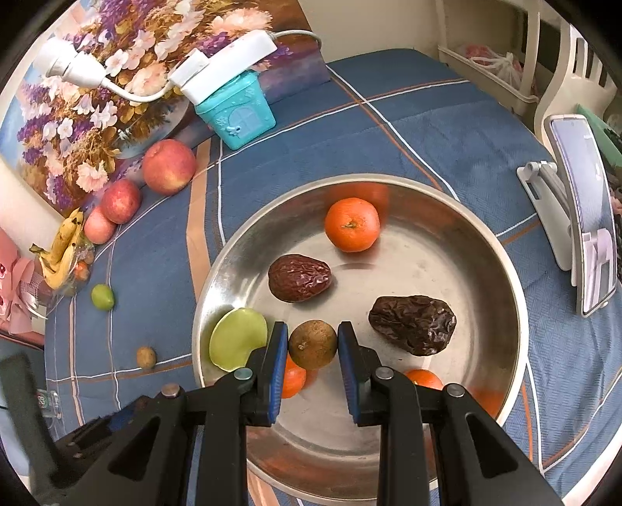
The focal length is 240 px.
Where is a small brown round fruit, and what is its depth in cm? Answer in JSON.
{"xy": [311, 345], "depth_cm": 11.1}
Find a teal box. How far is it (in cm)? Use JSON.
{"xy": [238, 113], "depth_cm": 23.0}
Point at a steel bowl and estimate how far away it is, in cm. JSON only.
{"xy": [432, 248], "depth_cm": 16.0}
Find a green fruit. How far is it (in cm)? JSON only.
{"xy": [240, 331], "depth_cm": 15.5}
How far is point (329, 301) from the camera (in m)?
0.177
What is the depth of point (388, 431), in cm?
5.3
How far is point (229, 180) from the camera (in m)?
0.249
